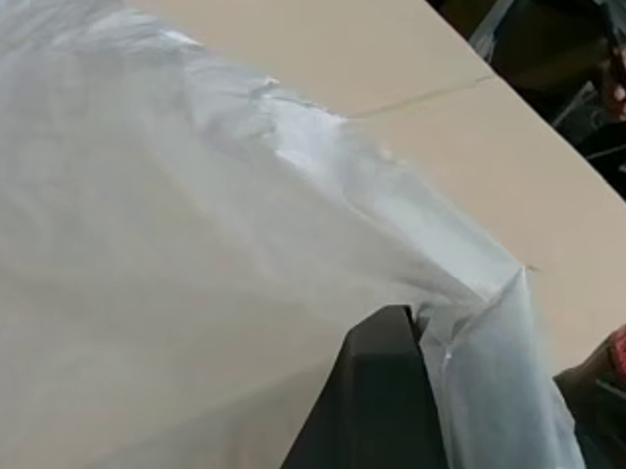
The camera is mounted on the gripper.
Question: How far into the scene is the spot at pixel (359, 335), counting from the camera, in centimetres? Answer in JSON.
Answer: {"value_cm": 8.0}

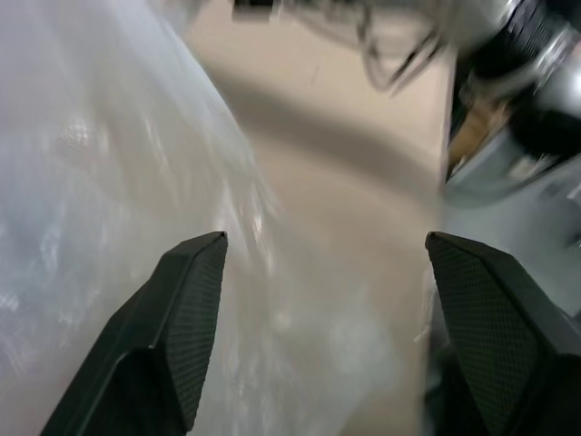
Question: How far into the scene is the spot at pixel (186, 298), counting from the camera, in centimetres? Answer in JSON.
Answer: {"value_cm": 6.9}

